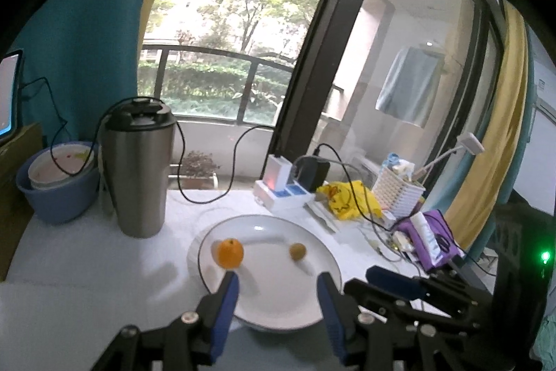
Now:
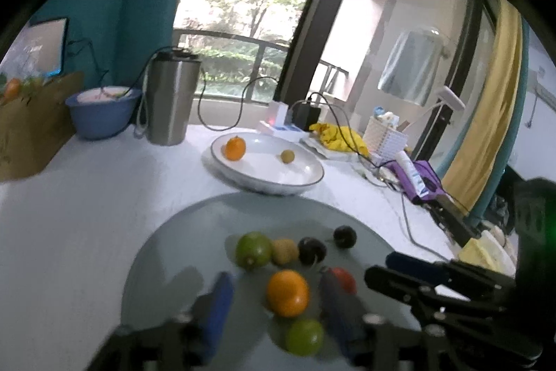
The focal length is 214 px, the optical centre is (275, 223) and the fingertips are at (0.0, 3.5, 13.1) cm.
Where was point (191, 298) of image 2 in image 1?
out of view
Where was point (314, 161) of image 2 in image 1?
[328, 255]
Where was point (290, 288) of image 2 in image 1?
out of view
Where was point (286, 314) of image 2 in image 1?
out of view
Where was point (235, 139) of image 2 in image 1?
[230, 245]
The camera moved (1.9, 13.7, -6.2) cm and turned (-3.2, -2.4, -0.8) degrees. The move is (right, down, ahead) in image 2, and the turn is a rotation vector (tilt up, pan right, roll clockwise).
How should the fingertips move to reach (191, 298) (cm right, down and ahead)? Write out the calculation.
In image 1: out of view, so can't triangulate
Depth by eye: about 14.8 cm
Right of the camera: about -6.5 cm
Down from the camera: about 5.7 cm
Offset = (right, down, depth) - fingertips = (-6.5, 5.7, 14.8) - (0.0, 3.5, 13.1) = (-6.5, 2.2, 1.7) cm
Between the fingers? no
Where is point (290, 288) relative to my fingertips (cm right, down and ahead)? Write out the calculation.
In image 1: out of view, so can't triangulate
Depth by eye: about 14.9 cm
Right of the camera = (x - centre x) * depth / focal length = (290 - 275) * 14.9 / 214 = 1.0 cm
Down from the camera = (y - centre y) * depth / focal length = (288 - 223) * 14.9 / 214 = 4.5 cm
Offset = (right, down, depth) - fingertips = (1.0, 4.5, 14.9) - (0.0, 3.5, 13.1) = (1.0, 1.0, 1.8) cm
Between the fingers? maybe
